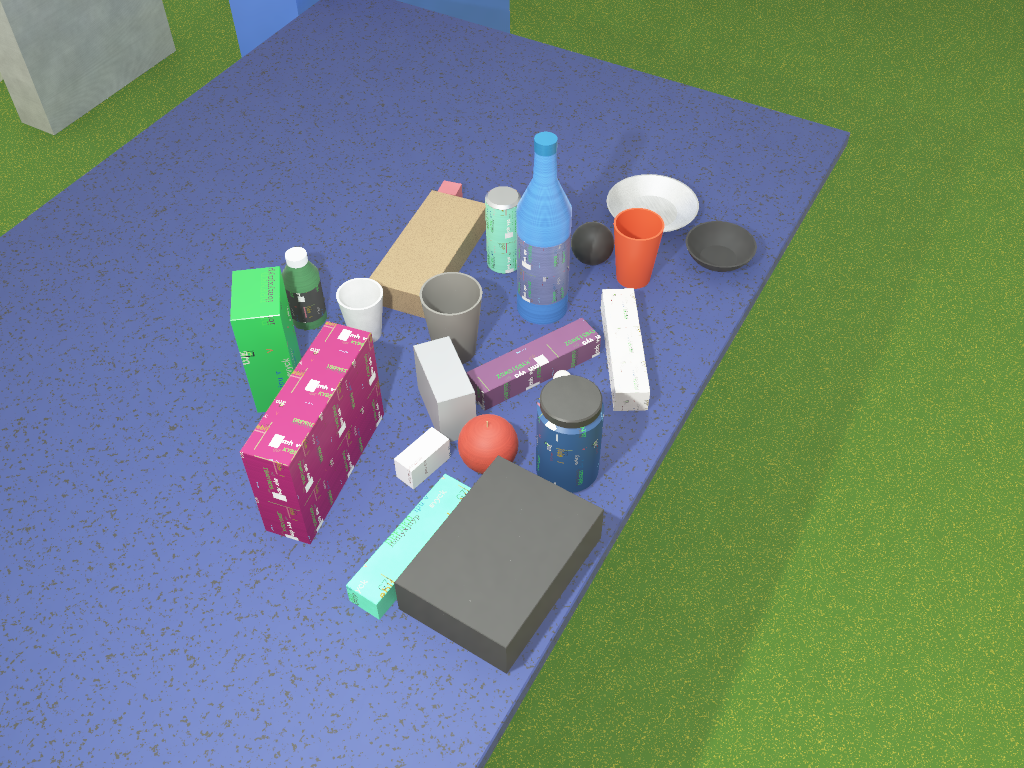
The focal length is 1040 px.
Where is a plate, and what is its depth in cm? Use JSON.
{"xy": [655, 198], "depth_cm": 171.8}
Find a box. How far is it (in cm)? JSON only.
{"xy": [422, 458], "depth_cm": 131.9}
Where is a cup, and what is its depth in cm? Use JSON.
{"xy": [636, 251], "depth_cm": 151.3}
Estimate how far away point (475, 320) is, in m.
1.423
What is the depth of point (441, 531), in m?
1.219
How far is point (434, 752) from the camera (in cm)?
110.8
